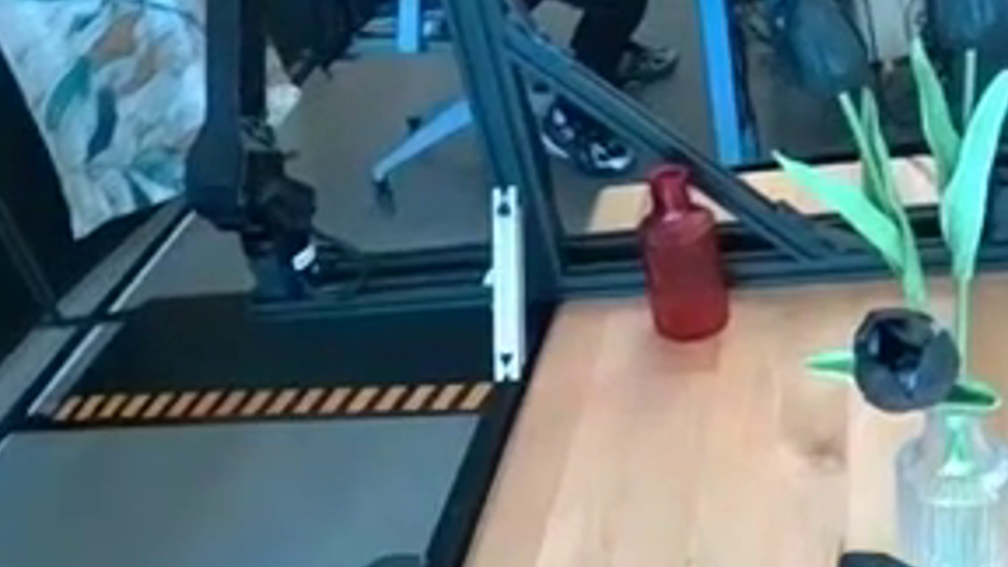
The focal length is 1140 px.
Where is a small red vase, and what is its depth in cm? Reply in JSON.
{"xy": [687, 257], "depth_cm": 84.7}
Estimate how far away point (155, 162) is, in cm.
329.9
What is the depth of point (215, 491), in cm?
234.0
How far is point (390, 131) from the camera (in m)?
3.491
